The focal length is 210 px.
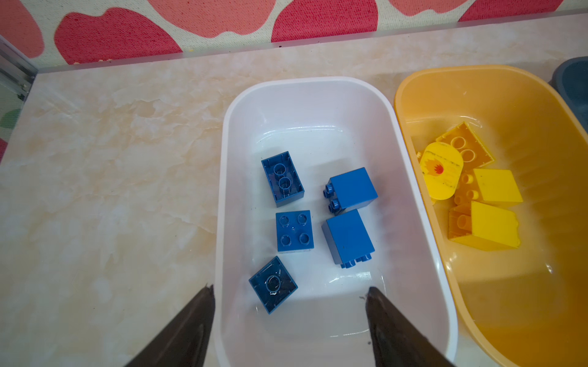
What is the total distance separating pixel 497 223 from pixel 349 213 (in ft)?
0.44

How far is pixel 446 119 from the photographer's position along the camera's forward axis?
264mm

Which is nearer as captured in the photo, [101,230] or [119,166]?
[101,230]

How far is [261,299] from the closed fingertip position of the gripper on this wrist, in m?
0.10

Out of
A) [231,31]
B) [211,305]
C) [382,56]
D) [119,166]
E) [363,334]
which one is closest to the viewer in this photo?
[211,305]

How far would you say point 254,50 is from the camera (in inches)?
12.68

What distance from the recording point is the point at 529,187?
0.737 ft

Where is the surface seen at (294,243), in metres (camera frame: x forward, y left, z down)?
(0.180, -0.004, 0.052)

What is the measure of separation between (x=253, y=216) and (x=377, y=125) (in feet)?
0.53

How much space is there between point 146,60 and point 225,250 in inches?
13.65

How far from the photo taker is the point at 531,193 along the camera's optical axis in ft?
0.73

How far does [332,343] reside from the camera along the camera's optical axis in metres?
0.18

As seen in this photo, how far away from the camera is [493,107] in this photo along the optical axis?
0.24 metres

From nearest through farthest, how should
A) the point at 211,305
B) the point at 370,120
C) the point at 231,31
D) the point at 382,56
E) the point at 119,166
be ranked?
1. the point at 211,305
2. the point at 370,120
3. the point at 119,166
4. the point at 382,56
5. the point at 231,31

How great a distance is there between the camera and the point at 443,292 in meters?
0.14

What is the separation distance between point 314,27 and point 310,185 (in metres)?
0.27

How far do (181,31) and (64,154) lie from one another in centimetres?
23.0

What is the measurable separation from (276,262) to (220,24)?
342mm

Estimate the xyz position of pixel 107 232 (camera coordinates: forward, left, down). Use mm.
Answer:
(224, 199, 55)

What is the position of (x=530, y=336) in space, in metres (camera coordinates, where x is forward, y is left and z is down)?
(0.174, -0.203, 0.125)

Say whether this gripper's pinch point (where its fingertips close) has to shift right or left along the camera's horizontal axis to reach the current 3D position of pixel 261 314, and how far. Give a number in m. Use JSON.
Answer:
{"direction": "left", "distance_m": 0.026}

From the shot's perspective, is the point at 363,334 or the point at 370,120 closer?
the point at 363,334

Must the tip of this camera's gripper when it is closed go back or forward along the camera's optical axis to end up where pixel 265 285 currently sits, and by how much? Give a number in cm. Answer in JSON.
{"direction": "forward", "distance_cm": 9.1}

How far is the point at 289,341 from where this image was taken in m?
0.19

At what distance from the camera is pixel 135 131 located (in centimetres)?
27.0

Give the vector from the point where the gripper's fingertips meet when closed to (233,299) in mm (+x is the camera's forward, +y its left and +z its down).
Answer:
(69, 44, 38)
